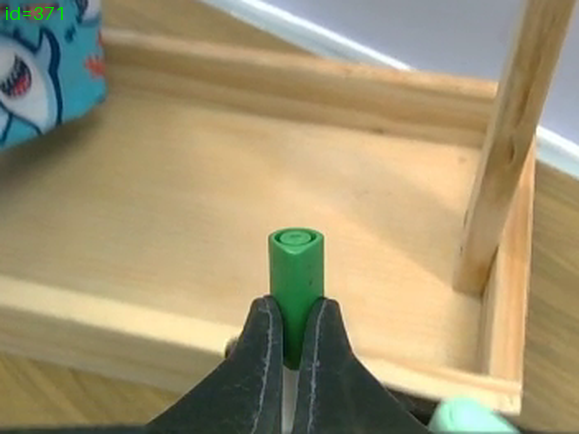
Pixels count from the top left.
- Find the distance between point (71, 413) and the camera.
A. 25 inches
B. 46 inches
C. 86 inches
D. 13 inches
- D
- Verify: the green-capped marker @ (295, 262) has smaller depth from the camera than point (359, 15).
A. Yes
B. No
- A
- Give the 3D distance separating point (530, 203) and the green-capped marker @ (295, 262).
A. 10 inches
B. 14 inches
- A
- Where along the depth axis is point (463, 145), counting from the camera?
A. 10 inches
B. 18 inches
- B
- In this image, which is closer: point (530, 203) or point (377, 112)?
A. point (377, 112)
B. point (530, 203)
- B
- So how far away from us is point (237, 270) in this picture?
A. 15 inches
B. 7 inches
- A
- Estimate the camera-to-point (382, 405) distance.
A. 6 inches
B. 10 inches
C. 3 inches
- C
